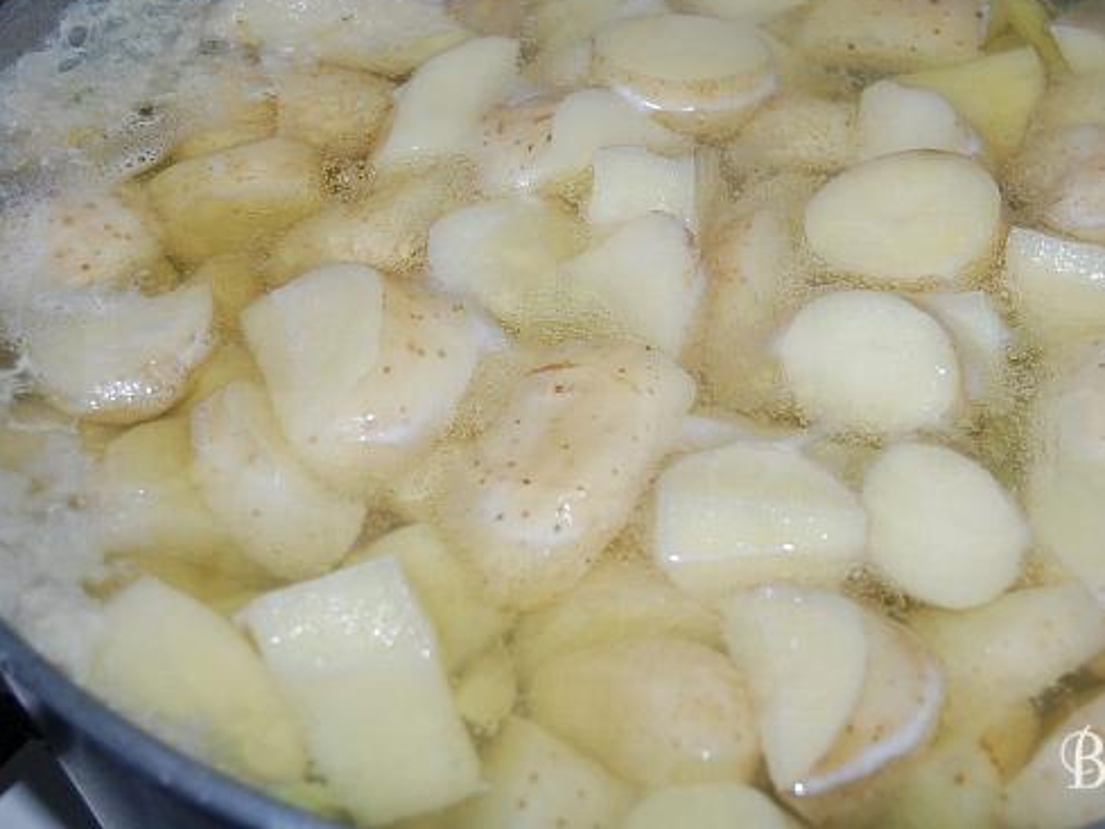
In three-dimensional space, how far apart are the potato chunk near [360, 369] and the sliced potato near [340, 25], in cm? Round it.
around 14 centimeters
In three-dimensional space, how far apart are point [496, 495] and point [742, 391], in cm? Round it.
around 6 centimeters
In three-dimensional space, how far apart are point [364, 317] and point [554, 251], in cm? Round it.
around 5 centimeters
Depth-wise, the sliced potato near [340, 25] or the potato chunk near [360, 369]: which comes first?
the potato chunk
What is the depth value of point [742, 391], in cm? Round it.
around 44 centimeters
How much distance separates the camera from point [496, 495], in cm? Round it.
around 41 centimeters
